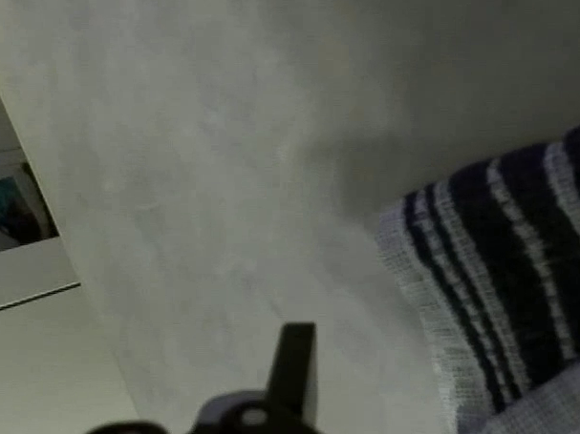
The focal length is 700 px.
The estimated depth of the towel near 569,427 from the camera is 7.2 inches.
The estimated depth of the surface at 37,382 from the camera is 62.6 inches.
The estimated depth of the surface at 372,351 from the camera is 10.7 inches.
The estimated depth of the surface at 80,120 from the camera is 16.5 inches.
